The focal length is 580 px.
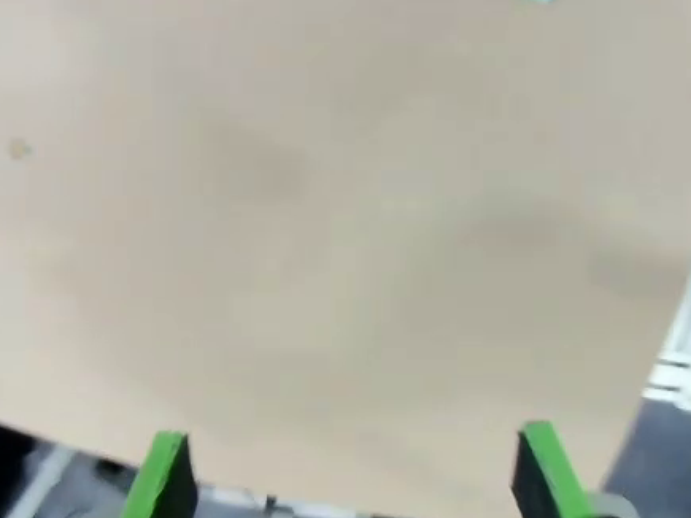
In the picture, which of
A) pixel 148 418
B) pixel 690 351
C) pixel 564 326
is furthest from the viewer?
pixel 690 351

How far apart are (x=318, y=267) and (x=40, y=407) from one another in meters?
0.282

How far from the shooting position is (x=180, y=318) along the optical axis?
0.404 metres

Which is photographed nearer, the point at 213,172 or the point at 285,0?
the point at 285,0

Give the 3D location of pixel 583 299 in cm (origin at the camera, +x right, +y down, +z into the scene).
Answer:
(16.7, 2.7, 38.0)

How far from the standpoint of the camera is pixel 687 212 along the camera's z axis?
1.162ft

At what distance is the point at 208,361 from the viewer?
0.414 meters

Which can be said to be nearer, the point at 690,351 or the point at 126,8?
the point at 126,8

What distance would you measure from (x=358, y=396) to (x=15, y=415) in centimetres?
31.3

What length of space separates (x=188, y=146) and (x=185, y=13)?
3.46 inches

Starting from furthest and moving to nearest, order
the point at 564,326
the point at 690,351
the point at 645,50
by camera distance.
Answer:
the point at 690,351
the point at 564,326
the point at 645,50

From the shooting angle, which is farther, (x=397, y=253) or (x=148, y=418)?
(x=148, y=418)

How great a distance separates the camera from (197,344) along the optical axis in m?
0.409

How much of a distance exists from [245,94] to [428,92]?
0.375 ft

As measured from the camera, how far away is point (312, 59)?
1.123 ft

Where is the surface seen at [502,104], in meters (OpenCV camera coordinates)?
(0.098, -0.098, 0.343)

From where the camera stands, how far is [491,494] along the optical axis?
1.442ft

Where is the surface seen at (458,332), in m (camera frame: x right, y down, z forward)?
(0.078, 0.051, 0.393)

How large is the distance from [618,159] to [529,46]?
0.095 m

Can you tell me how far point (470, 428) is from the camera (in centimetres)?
41.8

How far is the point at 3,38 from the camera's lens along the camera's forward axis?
34.4 centimetres

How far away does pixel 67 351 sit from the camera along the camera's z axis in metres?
0.421

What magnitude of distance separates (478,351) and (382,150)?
157mm
